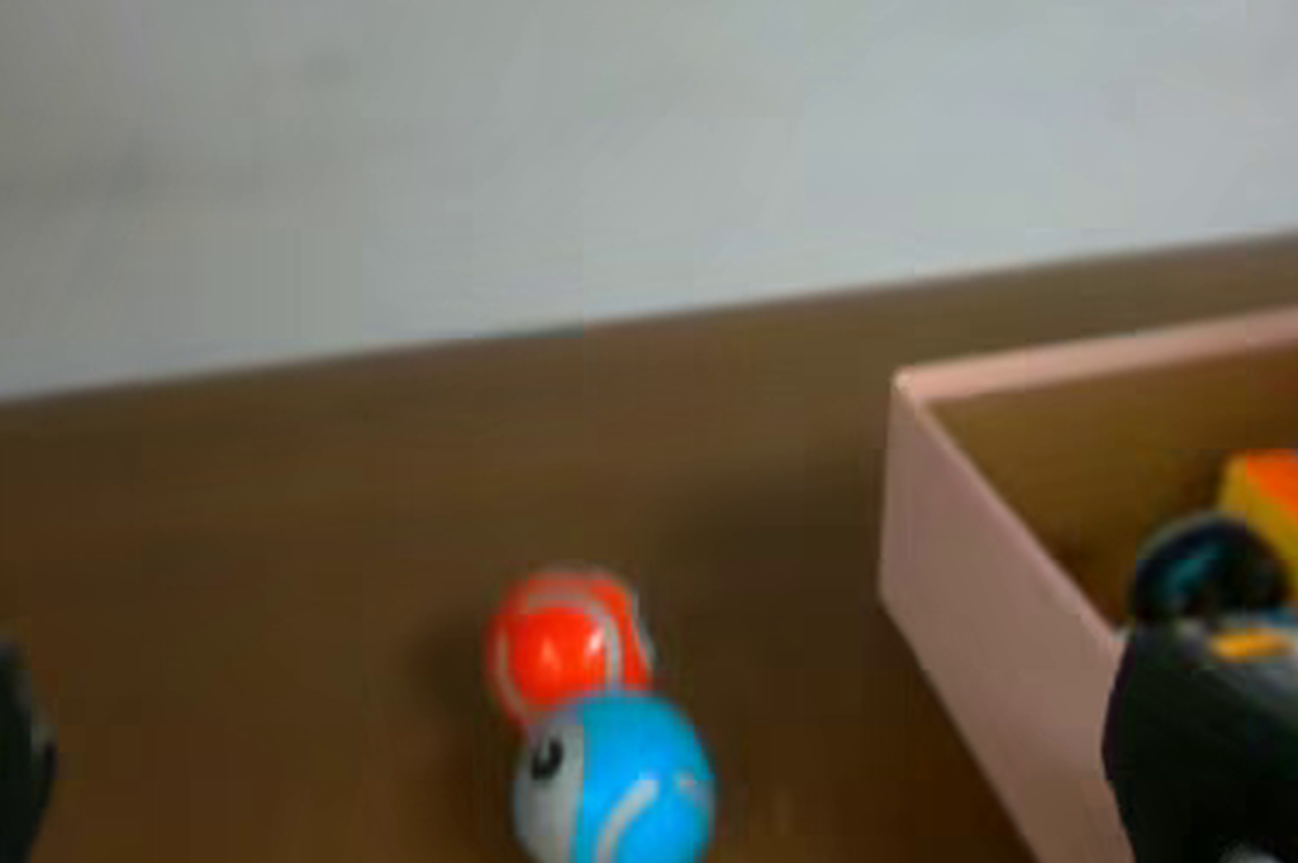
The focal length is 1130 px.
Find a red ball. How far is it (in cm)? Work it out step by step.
Pixel: (571, 643)
Endpoints: (487, 660), (640, 617)
Size in the image = sqrt((640 - 487)**2 + (660 - 617)**2) = 159 px
Real size ~ 5.3 cm
Distance from the camera = focal length * real size / size in the image = 1130 * 5.3 / 159 = 37.7 cm
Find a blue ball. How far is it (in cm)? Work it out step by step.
Pixel: (609, 778)
Endpoints: (516, 797), (712, 797)
Size in the image = 712 - 516 = 196 px
Real size ~ 5.7 cm
Distance from the camera = focal length * real size / size in the image = 1130 * 5.7 / 196 = 32.9 cm
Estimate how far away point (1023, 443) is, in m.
0.415
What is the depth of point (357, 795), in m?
0.378
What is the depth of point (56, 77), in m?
0.572
